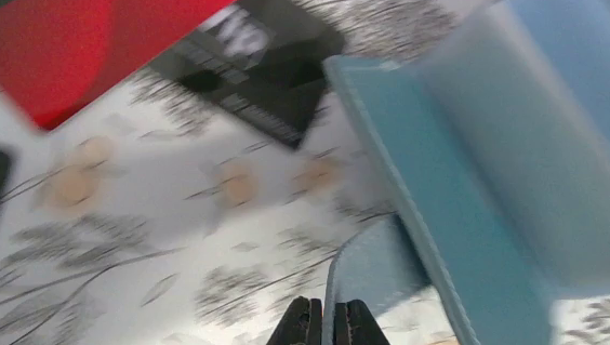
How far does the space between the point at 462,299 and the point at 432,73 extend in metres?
0.07

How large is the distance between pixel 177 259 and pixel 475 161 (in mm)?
96

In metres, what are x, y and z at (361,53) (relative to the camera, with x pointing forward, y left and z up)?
(0.181, -0.022, 0.046)

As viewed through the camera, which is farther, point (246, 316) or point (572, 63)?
point (246, 316)

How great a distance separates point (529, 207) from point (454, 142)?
0.03 meters

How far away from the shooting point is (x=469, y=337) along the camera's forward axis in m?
0.11

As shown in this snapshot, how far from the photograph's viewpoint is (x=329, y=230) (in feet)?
0.53

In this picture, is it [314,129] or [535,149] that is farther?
[314,129]

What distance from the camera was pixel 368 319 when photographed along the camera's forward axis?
80 millimetres

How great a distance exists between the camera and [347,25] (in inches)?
7.13

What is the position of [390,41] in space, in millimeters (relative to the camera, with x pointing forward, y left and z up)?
(187, -35, 53)

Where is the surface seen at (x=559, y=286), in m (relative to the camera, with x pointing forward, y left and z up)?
(0.142, -0.078, -0.035)

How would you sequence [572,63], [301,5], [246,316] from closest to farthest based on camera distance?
[572,63]
[246,316]
[301,5]

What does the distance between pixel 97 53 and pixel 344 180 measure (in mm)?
91

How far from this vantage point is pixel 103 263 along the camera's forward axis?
0.447ft

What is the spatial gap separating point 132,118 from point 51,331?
0.06 metres

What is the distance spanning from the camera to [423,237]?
0.362 ft

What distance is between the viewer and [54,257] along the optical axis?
0.434 ft

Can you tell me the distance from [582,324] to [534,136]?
0.11 meters

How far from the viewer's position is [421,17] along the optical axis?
0.20 m

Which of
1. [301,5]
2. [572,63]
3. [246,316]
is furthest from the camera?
[301,5]

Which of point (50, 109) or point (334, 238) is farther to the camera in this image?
point (334, 238)

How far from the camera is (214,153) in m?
0.15
